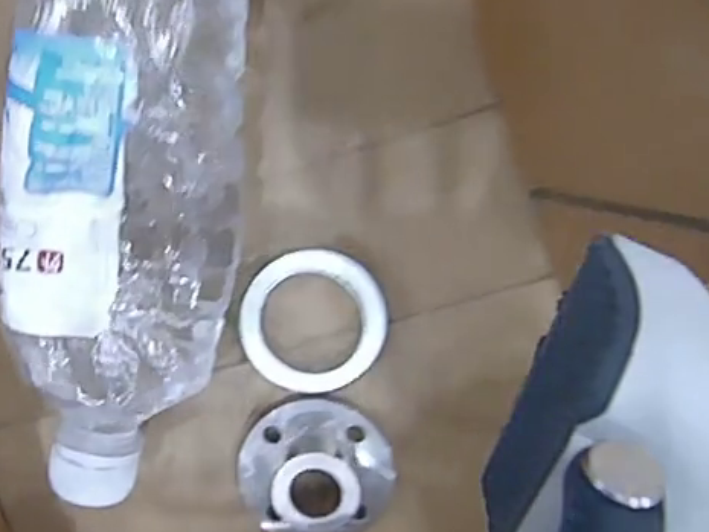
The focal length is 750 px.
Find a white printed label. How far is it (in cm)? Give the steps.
Pixel: (72, 90)
Edges: (49, 335), (75, 37)
Apparent span = sqrt((75 - 49)^2 + (335 - 37)^2) = 299 px
Physical span ≈ 8.8 cm
Distance = focal length * physical span / apparent span = 750 * 8.8 / 299 = 22.1 cm
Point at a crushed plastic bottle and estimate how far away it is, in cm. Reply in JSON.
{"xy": [127, 57], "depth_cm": 22.4}
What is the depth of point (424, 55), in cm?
24.5
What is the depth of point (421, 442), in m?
0.262
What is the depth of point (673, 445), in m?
0.080
